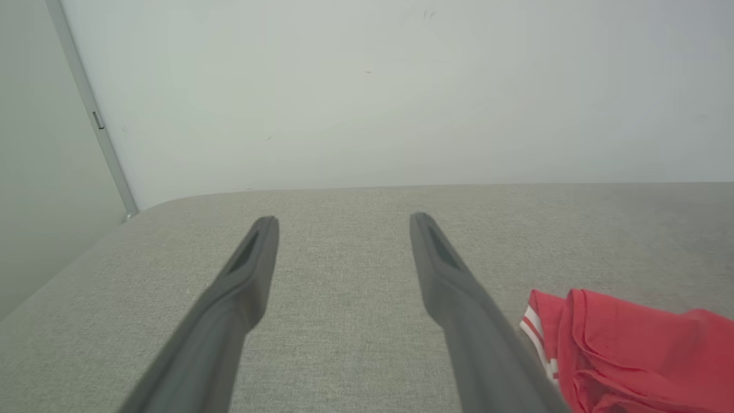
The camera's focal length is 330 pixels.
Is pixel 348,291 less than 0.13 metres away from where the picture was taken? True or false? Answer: false
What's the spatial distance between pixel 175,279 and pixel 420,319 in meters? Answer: ~0.249 metres
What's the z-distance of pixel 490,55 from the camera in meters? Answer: ~0.598 metres
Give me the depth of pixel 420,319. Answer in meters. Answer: ~0.274 metres
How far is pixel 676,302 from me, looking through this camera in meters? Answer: ~0.274 metres
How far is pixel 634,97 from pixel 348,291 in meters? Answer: ~0.673 metres
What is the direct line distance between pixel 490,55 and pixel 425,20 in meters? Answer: ~0.133 metres
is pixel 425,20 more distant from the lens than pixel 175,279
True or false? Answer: true
